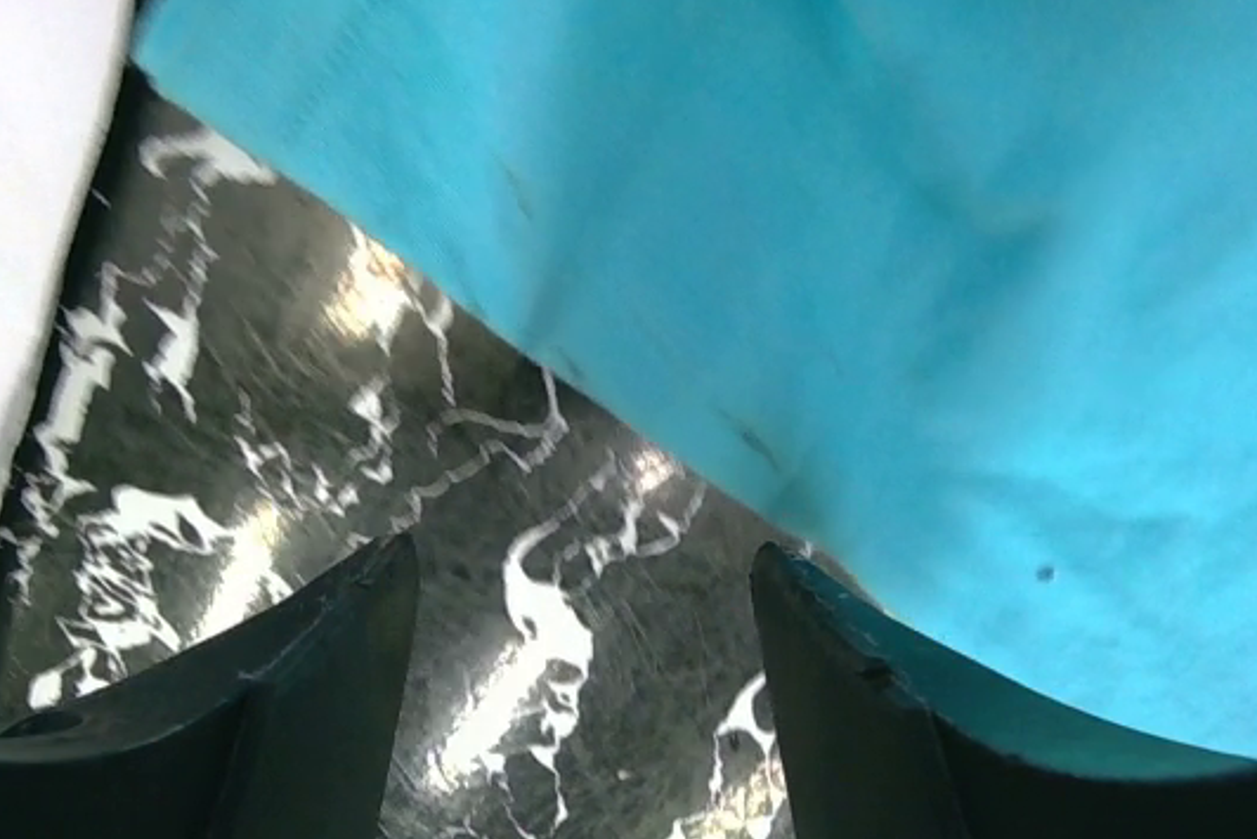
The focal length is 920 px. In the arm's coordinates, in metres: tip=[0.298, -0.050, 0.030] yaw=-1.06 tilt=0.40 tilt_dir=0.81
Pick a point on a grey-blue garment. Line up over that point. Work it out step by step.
Grey-blue garment: pixel (920, 194)
Where the gripper would land: (601, 501)
Error right in the image ≈ 0.046 m
Error up in the image ≈ 0.058 m
Image right, in the arm's axes = (cos(yaw), sin(yaw)) = (cos(-1.06), sin(-1.06)) = (0.489, -0.872)
Image up, in the arm's axes = (-sin(yaw), cos(yaw)) = (0.872, 0.489)
Move = error right * image right + error up * image up = 0.046 * (0.489, -0.872) + 0.058 * (0.872, 0.489) = (0.073, -0.012) m
New position = tip + move = (0.298, -0.050) + (0.073, -0.012) = (0.371, -0.062) m
Distance to move = sqrt(0.073^2 + (-0.012)^2) = 0.074 m
Already lined up (within 0.02 m)? 0.074 >= 0.02, so no
